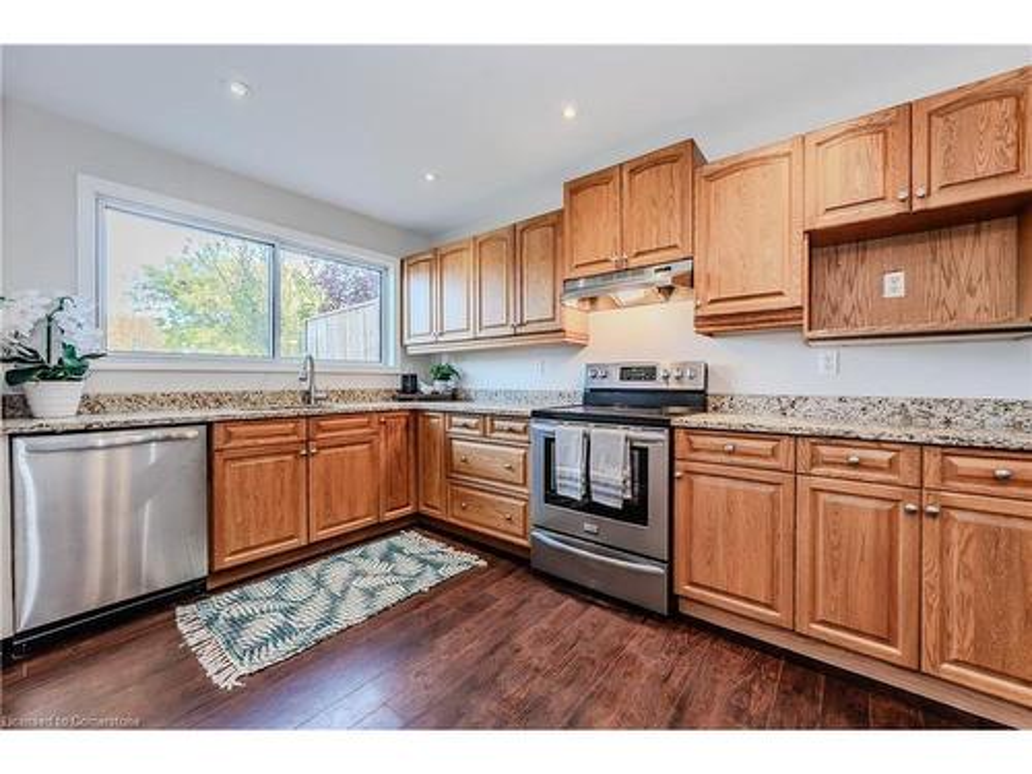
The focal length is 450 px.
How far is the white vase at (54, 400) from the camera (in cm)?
203.3
